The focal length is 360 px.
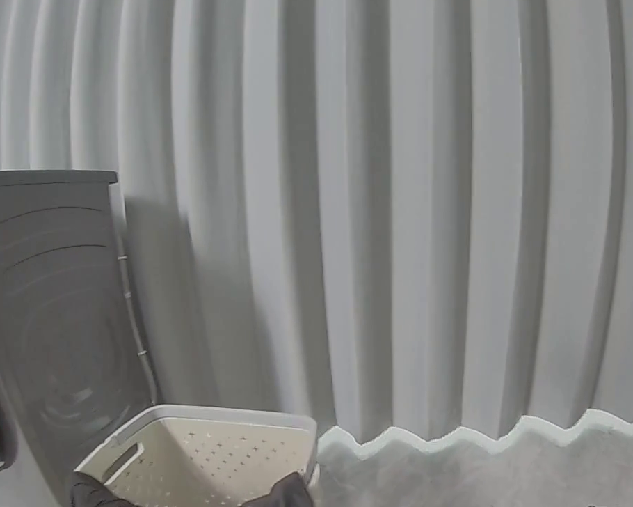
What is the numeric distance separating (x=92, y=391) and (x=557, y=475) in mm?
1176

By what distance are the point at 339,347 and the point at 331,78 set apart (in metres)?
0.703

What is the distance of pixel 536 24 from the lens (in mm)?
760

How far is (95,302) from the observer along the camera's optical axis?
32.02 inches

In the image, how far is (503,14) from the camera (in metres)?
0.765

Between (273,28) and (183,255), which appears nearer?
(273,28)

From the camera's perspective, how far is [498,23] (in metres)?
0.778

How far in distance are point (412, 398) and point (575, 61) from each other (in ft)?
3.387

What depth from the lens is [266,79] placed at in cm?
91.9

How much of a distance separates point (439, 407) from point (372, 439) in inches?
9.10

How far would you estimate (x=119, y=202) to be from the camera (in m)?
0.998

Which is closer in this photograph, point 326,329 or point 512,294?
point 512,294

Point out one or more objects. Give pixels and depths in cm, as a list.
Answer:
- basket (207, 466): 67.3 cm

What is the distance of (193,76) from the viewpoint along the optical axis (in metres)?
0.951

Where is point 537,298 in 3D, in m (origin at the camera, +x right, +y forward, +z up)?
(0.595, 0.859, -0.106)

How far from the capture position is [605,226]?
2.426 ft

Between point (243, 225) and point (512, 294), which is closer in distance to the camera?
point (512, 294)

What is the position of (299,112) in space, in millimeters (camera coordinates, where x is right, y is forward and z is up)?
(-52, 929, 356)
